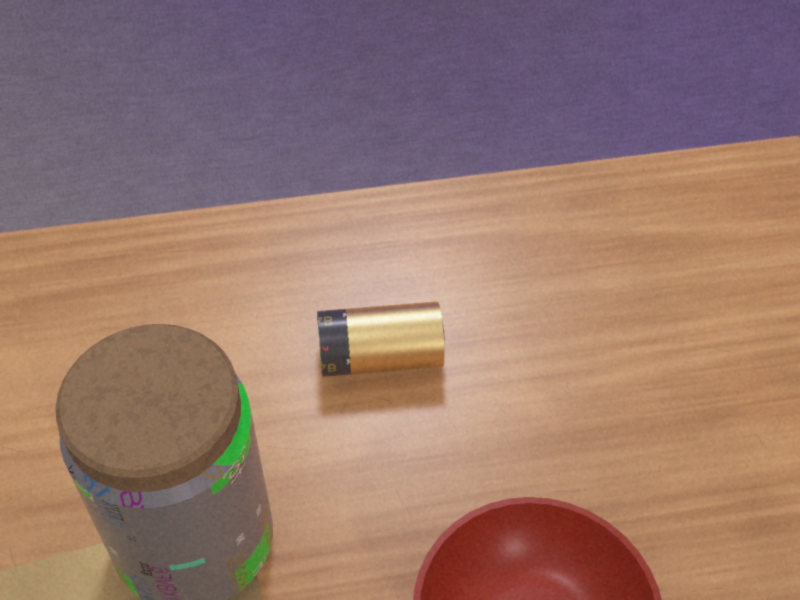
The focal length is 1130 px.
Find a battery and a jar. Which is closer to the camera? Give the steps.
Battery: at (381, 338), depth ≈ 54.7 cm
Jar: at (167, 462), depth ≈ 40.0 cm
Compare the depths: 40.0 < 54.7
Answer: jar
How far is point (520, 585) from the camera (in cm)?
49.9
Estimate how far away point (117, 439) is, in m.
0.41
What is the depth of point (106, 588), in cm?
50.1
